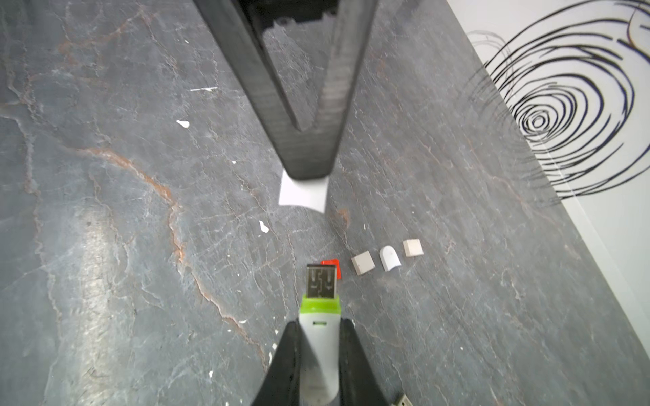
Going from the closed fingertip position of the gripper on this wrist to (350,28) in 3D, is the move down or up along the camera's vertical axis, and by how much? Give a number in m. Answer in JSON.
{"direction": "up", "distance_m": 0.095}

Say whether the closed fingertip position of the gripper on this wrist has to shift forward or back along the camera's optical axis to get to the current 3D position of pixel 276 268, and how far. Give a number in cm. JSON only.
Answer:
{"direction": "forward", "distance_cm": 10.1}

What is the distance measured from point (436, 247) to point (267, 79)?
10.37 inches

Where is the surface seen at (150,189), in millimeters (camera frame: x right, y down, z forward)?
(-135, -9, 183)

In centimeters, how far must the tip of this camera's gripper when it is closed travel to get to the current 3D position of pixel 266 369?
10.6

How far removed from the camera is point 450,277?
257mm

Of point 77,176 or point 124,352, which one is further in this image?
point 77,176

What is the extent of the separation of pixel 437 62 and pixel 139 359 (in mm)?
543

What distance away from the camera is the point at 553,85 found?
16.70 inches

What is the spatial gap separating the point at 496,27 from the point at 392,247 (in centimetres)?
55.1

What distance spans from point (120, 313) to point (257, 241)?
0.099 m

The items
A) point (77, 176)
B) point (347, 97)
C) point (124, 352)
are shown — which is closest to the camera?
point (347, 97)

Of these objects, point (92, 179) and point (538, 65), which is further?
point (538, 65)

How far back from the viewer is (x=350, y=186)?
0.828ft

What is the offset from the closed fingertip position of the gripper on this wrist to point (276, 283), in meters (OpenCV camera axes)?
(-0.036, 0.014, 0.096)

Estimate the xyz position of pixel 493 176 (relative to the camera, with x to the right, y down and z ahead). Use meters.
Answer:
(0.273, -0.037, 0.354)

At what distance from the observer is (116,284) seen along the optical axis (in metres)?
0.156

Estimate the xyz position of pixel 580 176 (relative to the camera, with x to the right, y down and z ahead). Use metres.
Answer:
(0.474, -0.043, 0.409)

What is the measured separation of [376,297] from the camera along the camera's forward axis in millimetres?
219

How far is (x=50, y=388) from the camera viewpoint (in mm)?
130

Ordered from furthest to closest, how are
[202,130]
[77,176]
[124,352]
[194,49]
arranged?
1. [194,49]
2. [202,130]
3. [77,176]
4. [124,352]

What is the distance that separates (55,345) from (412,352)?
0.860 ft

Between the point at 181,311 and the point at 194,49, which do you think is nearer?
the point at 181,311

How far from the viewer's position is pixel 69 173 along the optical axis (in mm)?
168

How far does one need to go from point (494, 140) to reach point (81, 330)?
0.545 m

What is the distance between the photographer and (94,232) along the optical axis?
0.161 meters

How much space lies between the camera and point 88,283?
0.151m
